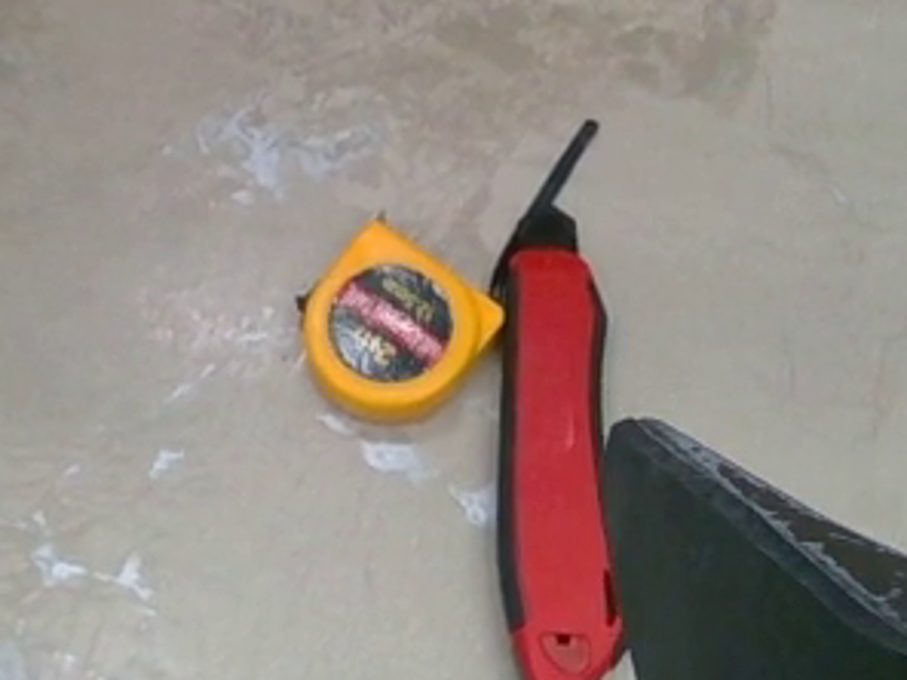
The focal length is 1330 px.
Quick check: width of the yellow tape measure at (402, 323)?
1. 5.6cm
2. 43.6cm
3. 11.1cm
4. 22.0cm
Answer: 1
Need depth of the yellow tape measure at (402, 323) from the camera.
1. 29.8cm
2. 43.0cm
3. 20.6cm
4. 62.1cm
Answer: 2
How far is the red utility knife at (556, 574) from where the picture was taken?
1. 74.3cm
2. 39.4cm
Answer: 2
